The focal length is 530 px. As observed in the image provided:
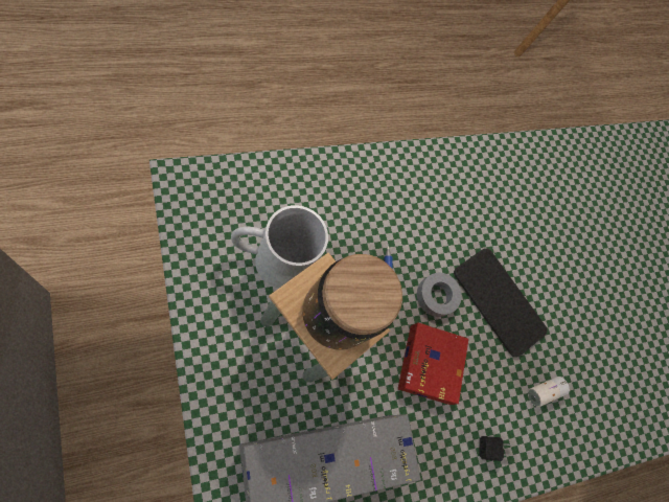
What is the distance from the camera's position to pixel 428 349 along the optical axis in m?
0.693

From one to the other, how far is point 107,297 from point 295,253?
741 millimetres

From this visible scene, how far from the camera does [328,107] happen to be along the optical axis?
157.0 cm

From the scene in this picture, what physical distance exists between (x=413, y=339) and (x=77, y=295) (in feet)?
2.936

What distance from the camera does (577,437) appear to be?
2.417ft

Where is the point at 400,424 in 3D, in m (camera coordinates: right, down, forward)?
(0.077, 0.200, 0.615)

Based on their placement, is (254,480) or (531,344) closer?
(254,480)

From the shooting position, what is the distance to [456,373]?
2.271 ft

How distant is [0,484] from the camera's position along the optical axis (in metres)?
0.776

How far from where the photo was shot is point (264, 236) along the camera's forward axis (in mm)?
604

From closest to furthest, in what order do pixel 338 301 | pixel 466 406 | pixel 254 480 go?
1. pixel 338 301
2. pixel 254 480
3. pixel 466 406

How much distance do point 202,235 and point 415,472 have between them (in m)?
0.389

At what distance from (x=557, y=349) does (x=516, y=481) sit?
0.194 metres

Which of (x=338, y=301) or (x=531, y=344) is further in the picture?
(x=531, y=344)

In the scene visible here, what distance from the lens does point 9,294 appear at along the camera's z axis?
93.9 cm

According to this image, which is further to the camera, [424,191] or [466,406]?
[424,191]

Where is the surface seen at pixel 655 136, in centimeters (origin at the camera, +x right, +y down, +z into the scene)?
(57.3, -20.4, 94.8)

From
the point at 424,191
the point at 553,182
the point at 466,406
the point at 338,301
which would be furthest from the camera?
the point at 553,182

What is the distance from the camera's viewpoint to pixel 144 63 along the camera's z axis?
1469 millimetres

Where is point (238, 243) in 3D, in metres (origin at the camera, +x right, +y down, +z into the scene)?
(-0.118, -0.010, 0.655)

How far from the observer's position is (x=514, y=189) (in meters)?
0.838

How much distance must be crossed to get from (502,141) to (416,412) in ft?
1.487

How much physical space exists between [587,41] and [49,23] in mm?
1760
